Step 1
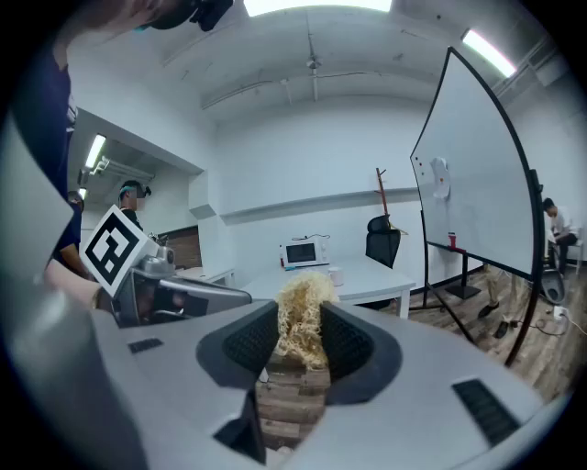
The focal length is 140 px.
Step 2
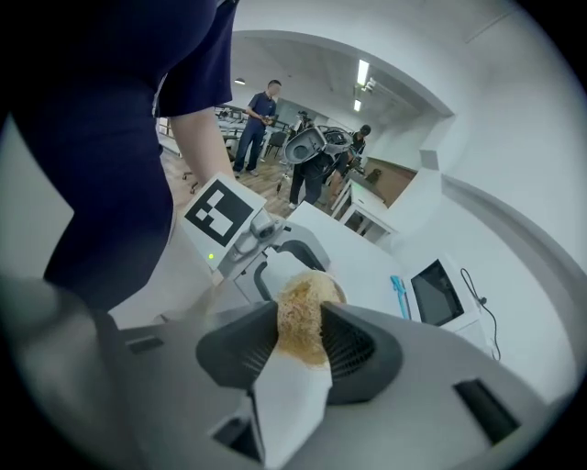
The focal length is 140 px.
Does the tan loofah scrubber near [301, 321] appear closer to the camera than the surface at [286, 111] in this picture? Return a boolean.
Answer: true
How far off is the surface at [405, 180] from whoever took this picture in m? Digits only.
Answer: 1.86
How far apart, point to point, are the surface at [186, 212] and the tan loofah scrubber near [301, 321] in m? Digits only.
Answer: 0.15
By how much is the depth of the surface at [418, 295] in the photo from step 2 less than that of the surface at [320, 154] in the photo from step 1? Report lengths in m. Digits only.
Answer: 1.13
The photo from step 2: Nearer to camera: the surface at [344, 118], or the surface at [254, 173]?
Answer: surface at [254, 173]
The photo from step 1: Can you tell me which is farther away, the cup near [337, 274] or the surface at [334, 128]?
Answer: surface at [334, 128]
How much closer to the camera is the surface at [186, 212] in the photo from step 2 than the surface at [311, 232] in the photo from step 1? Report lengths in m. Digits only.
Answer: 1.59
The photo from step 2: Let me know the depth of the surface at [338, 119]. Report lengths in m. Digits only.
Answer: 4.30
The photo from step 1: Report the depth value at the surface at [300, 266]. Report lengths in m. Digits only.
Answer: 1.25
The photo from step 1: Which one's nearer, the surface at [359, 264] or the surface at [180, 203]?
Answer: surface at [359, 264]
